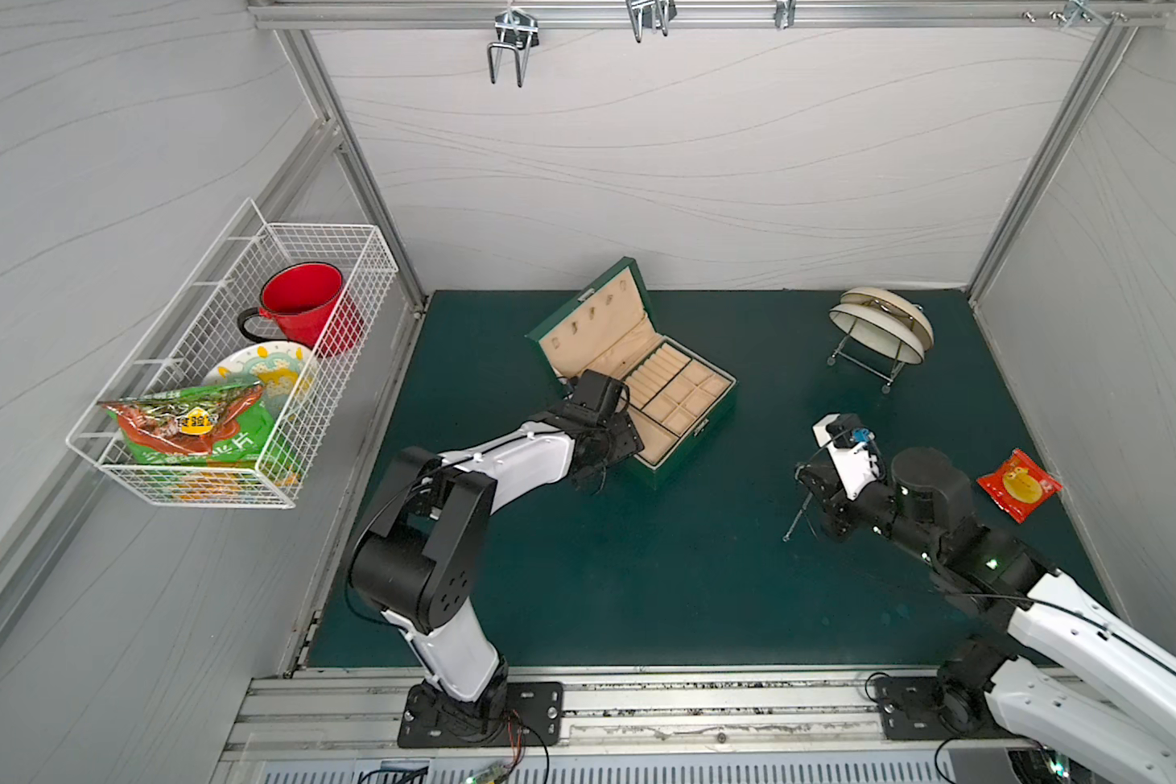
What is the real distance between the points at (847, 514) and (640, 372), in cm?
47.2
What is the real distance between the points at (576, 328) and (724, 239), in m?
0.38
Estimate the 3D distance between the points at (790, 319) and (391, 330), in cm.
80.1
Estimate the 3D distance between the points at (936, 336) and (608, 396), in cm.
57.6
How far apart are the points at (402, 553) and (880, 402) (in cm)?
84.8
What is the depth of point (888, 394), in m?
1.07
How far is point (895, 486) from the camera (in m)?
0.60
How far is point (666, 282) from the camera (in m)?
1.23
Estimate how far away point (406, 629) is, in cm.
51.9
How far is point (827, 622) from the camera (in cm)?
82.6
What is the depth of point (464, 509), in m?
0.48
